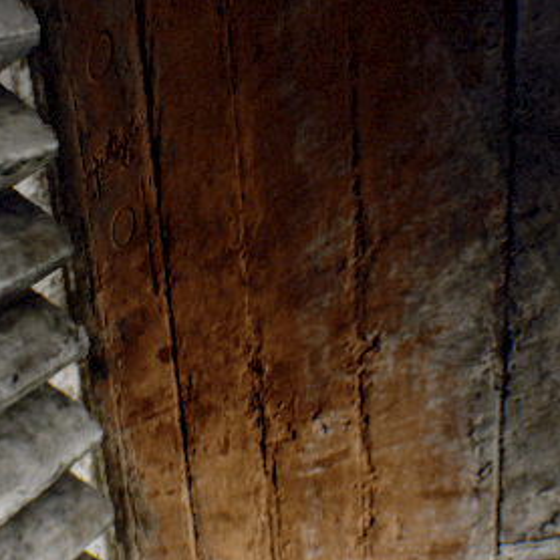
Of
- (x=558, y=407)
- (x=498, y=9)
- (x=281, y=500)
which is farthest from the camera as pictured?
(x=281, y=500)

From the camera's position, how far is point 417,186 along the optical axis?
119 cm

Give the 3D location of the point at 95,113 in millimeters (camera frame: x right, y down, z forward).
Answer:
(-468, -422, 1544)

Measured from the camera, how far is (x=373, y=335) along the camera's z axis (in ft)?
4.54

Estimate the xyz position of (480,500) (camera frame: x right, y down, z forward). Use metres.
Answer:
(0.38, 0.41, 1.42)

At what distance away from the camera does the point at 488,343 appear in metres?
1.26

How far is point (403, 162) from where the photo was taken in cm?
119

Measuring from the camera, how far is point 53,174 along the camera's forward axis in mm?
1698

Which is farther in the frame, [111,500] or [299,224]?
[111,500]

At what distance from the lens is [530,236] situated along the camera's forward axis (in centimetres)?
113

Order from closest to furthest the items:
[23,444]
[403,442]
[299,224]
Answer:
[299,224] → [403,442] → [23,444]

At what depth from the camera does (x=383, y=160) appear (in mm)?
1203

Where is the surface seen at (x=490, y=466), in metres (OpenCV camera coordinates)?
(0.39, 0.34, 1.37)

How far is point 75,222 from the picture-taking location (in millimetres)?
1755

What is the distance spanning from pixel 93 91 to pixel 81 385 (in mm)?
936

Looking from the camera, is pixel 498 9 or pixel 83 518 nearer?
pixel 498 9

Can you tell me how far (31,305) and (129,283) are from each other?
33 centimetres

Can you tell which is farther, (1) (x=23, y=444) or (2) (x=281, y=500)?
(1) (x=23, y=444)

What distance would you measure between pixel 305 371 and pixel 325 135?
1.82ft

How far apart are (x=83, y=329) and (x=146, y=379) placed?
0.25m

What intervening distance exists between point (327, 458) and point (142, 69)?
0.99 m

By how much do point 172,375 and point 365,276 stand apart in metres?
0.70

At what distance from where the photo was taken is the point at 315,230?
1349 millimetres
